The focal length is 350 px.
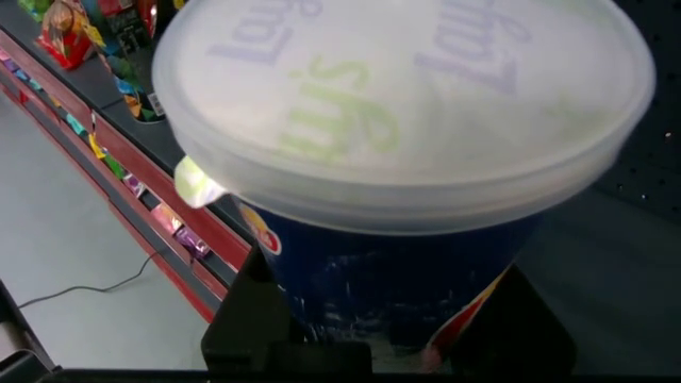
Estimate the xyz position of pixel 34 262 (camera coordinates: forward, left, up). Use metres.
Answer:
(1.398, 1.201, -0.282)

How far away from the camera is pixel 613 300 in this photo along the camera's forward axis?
29.0 cm

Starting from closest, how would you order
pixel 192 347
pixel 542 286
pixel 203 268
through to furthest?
pixel 542 286
pixel 203 268
pixel 192 347

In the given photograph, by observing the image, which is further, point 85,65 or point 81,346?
point 81,346

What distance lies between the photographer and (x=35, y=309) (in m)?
1.289

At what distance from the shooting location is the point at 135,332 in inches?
47.00

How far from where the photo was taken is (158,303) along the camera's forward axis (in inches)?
48.96

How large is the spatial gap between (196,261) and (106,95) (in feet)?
1.341

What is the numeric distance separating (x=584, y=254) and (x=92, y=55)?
0.789 m

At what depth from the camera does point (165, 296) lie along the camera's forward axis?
125.6cm

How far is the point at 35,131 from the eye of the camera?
1.817m

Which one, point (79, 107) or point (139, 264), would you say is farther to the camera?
point (139, 264)

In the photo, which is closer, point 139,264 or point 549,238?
point 549,238

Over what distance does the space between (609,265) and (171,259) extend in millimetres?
1271

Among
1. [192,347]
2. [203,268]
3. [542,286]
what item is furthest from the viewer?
[192,347]

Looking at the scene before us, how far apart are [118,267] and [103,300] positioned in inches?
4.98

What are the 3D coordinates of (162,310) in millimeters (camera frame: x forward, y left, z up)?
(1226, 611, -416)

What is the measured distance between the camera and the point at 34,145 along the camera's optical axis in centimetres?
178.4

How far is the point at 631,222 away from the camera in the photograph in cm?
34.3

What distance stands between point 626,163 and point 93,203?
1803 millimetres

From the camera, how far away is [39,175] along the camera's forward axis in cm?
166.1

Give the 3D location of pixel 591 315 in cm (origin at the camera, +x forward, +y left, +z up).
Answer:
(28.2, -20.5, -10.0)

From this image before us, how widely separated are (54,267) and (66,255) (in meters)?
0.055
